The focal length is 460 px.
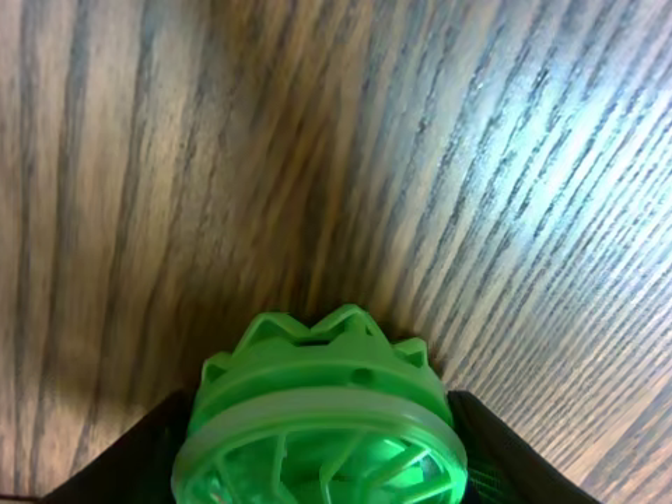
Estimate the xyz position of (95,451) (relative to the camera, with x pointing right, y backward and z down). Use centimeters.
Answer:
(-5.7, -10.5, 4.7)

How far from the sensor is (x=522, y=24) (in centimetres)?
6.2

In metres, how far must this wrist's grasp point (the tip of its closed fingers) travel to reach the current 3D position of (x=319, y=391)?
0.03

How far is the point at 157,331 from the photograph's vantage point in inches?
3.39

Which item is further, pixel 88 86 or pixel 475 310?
pixel 475 310

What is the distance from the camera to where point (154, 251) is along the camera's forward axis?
0.08m

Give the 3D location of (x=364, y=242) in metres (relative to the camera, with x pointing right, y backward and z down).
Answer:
(0.005, -0.079, -0.002)

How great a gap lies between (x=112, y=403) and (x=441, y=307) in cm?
7.3

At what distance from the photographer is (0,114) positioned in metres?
0.06

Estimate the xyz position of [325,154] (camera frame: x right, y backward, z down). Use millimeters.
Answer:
(-2, -70, -15)

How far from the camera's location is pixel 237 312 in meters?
0.09

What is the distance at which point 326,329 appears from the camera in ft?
0.26

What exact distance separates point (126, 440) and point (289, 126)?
5.4 cm

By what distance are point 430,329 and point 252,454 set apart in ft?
0.14

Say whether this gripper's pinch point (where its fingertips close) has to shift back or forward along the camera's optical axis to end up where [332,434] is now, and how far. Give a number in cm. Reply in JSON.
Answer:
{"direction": "back", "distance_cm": 2.2}

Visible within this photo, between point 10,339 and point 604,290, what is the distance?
0.12m

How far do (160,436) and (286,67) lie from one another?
60 millimetres

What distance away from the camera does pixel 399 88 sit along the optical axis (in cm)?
6.5

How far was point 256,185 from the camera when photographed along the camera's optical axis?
72 mm

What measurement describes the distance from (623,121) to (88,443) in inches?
4.92

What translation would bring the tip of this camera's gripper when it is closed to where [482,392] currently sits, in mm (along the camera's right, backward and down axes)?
(37, -9, -3)

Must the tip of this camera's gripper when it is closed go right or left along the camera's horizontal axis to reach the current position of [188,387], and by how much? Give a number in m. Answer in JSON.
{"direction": "left", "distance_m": 0.027}

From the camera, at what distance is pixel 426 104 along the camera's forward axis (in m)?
0.07

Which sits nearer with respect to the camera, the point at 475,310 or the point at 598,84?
the point at 598,84
